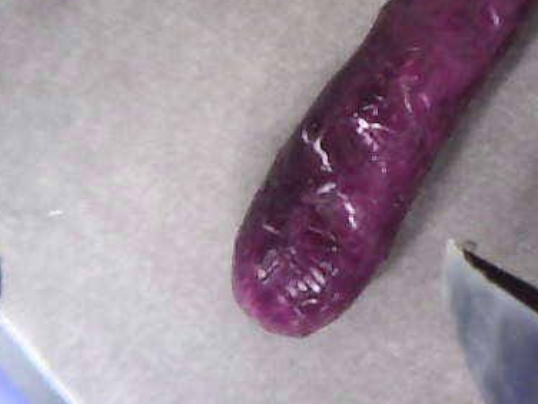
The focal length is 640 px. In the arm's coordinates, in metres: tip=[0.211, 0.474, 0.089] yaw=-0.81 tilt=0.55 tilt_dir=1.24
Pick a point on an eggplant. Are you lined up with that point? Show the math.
Eggplant: at (335, 196)
Spot straight below the gripper: (265, 253)
Offset right in the image: about 0.019 m
Offset up in the image: about 0.015 m
Image right, in the arm's axes = (cos(yaw), sin(yaw)) = (cos(-0.81), sin(-0.81)) = (0.689, -0.724)
Image up, in the arm's axes = (-sin(yaw), cos(yaw)) = (0.724, 0.689)
Move = offset right * image right + offset up * image up = 0.019 * (0.689, -0.724) + 0.015 * (0.724, 0.689) = (0.024, -0.003) m
Goal = tip + move = (0.211, 0.474) + (0.024, -0.003) = (0.235, 0.471) m
Length of the move = sqrt(0.024^2 + (-0.003)^2) = 0.024 m
Lined up (within 0.02 m)? 0.024 >= 0.02, so no
